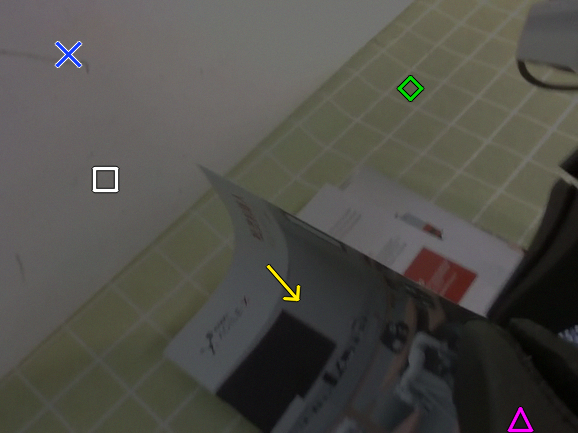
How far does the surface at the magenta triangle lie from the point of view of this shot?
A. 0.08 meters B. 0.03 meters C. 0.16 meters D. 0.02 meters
A
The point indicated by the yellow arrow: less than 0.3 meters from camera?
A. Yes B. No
B
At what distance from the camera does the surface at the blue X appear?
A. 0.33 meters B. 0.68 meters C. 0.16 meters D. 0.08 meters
A
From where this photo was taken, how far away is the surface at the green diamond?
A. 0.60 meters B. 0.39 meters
A
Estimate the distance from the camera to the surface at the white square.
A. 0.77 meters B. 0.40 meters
B
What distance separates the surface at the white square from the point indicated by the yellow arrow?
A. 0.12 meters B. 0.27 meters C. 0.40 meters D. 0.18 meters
D
